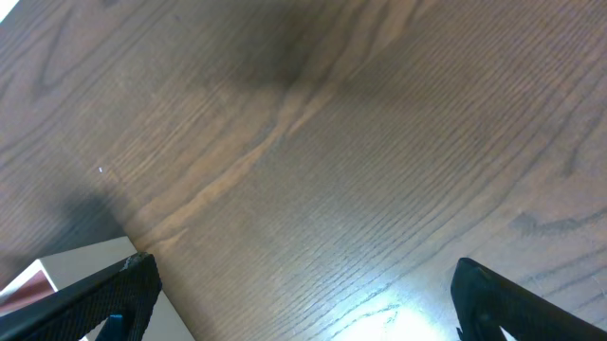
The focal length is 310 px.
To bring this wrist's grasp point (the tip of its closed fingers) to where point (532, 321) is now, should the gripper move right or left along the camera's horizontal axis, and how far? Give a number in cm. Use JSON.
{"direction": "right", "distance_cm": 4.7}

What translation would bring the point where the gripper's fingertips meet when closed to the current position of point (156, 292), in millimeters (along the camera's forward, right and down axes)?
(4, -46, 5)

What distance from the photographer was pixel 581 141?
244 mm

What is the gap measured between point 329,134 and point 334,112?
21 millimetres

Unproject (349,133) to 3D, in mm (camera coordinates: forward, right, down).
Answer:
(282, 45, -33)

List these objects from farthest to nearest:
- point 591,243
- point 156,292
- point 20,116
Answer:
point 20,116 → point 591,243 → point 156,292

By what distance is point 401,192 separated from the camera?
272 mm

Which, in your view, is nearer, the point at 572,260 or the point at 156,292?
the point at 156,292

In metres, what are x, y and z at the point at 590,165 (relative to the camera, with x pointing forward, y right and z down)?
(0.242, 0.230, -0.003)

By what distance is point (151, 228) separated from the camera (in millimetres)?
323

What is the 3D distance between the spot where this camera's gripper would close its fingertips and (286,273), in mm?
207

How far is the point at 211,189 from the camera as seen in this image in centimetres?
30.9

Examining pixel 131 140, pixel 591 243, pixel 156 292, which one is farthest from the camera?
pixel 131 140

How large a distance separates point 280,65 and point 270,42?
26 mm

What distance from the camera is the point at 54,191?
0.350 metres

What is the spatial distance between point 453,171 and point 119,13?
15.07 inches

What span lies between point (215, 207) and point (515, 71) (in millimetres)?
295

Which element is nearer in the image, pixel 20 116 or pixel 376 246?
pixel 376 246

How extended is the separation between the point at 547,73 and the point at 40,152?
52.1cm

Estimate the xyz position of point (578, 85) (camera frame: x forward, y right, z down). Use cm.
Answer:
(24.5, 22.3, -6.7)

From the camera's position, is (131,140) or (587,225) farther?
(131,140)

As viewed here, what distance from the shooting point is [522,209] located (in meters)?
0.251

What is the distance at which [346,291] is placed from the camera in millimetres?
279

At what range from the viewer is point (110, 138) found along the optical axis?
33.6 centimetres

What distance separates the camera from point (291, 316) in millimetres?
289

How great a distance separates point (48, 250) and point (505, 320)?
441 millimetres

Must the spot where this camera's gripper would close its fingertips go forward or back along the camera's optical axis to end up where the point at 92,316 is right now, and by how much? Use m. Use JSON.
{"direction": "back", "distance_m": 0.025}
